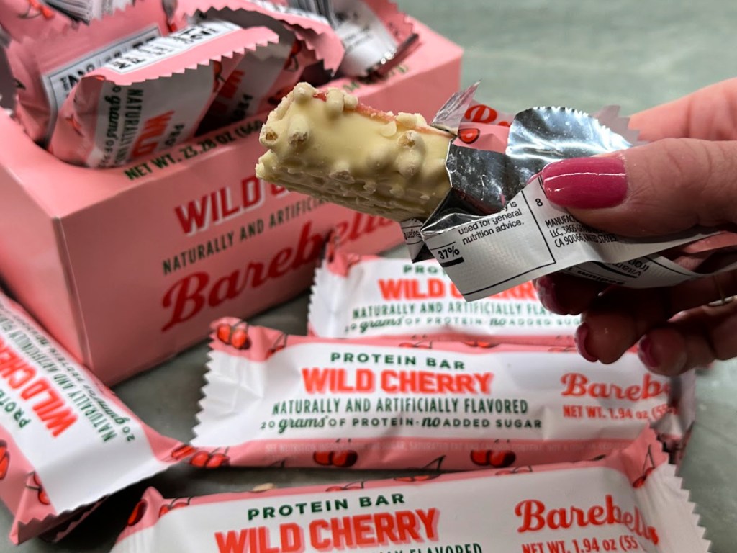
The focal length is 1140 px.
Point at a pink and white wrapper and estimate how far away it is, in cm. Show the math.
Pixel: (424, 403)
Edges: (203, 399), (693, 407)
Span in the image = sqrt((693 - 203)^2 + (407 - 399)^2) = 490 px
Actual span ≈ 16.5 cm
Distance from the camera = focal length * actual span / span in the image = 1140 * 16.5 / 490 = 38.4 cm
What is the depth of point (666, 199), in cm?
29.3
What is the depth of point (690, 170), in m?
0.294
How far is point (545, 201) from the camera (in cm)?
29.4
